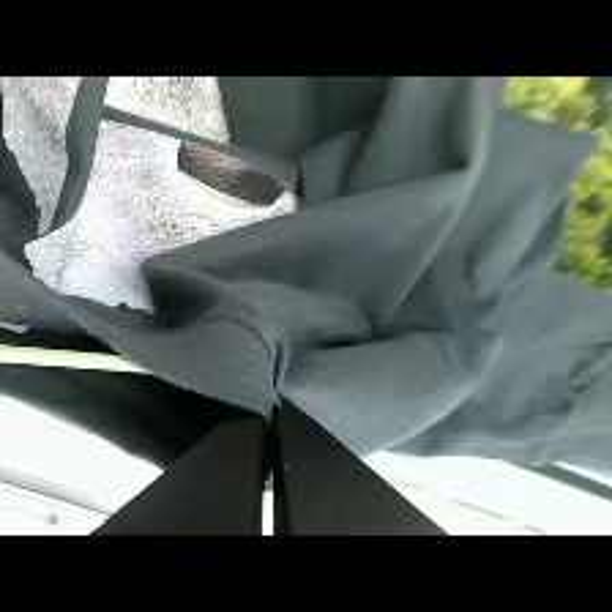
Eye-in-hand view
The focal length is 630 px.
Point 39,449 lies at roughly 0.387 m from the camera.
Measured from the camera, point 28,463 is 0.390 m away.
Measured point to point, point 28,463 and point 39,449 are 0.013 m apart.
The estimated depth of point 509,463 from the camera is 0.417 m.
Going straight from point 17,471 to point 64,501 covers 0.035 m.
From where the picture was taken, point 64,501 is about 0.402 m away.
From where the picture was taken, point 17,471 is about 0.392 m away.
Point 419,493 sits 0.429 m from the camera.
